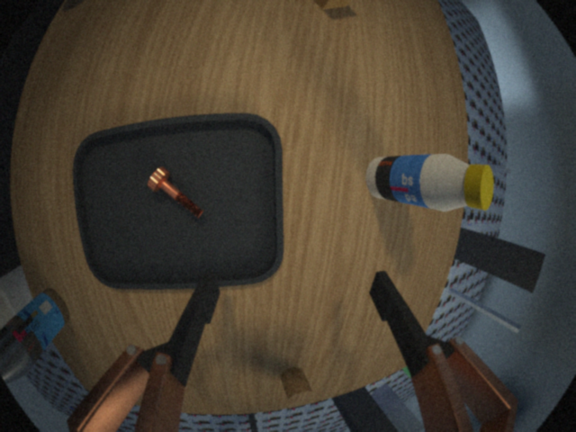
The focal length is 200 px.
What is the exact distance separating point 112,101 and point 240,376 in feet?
1.101

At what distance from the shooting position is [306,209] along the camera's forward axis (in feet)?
0.594

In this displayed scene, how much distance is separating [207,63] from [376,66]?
17.8cm

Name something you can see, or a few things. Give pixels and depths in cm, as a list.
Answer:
- tray [157, 226]: 14.6 cm
- bolt [165, 184]: 13.0 cm
- cylinder [296, 385]: 18.9 cm
- bottle [431, 181]: 11.5 cm

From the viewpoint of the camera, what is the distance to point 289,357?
0.213 m

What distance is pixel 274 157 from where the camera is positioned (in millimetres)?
154

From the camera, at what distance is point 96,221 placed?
127 mm

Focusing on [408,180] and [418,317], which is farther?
[418,317]

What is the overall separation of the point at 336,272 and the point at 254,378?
0.183m

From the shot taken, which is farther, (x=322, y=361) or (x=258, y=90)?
(x=322, y=361)

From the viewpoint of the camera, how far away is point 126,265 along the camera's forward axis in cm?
14.2

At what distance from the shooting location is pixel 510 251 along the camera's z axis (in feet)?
3.042

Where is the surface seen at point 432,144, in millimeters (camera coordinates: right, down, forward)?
(192, -95, 212)

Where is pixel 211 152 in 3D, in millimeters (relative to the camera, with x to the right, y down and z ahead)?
(-60, -50, 148)

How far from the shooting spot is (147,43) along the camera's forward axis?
4.28 inches

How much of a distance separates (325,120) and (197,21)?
164mm

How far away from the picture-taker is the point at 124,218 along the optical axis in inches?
5.34

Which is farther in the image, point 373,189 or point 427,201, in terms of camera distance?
point 373,189
